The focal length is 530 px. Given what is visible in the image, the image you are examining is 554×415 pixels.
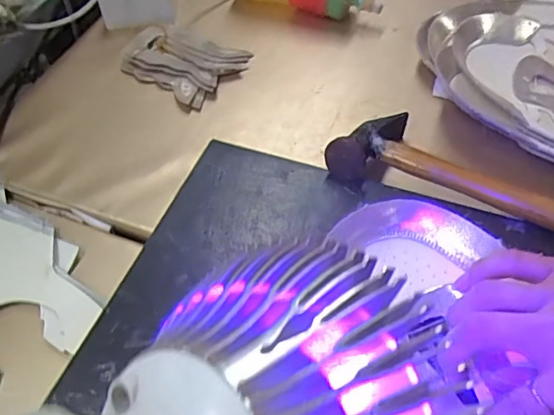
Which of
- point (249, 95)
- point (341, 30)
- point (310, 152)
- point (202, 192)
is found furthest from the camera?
point (341, 30)

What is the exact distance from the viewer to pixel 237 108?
462mm

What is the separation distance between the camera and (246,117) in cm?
45.5

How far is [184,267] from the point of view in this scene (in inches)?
13.57

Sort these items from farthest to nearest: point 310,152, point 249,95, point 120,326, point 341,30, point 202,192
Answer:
1. point 341,30
2. point 249,95
3. point 310,152
4. point 202,192
5. point 120,326

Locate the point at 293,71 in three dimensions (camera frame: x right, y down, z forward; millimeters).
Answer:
(15, -125, 481)

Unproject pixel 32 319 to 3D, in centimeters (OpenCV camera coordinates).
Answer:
(-16.4, 7.5, 35.2)

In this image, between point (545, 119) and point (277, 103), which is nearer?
point (545, 119)

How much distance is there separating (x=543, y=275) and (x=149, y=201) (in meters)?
0.28

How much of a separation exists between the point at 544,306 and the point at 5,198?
1.232ft

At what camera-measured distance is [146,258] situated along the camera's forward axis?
35.1 cm

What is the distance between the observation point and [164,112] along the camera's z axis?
1.501 feet

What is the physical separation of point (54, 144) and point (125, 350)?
205 mm

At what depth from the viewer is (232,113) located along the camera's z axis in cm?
45.7

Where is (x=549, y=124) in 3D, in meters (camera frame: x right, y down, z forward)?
(0.210, -0.064, 0.405)

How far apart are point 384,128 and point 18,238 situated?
0.28 meters

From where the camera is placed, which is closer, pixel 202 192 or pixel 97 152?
pixel 202 192

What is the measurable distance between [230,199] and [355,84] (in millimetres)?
179

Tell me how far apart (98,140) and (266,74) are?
0.533 ft

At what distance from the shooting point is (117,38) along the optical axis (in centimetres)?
52.9

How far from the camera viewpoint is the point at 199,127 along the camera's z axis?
0.45 metres

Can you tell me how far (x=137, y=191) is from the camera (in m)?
0.41
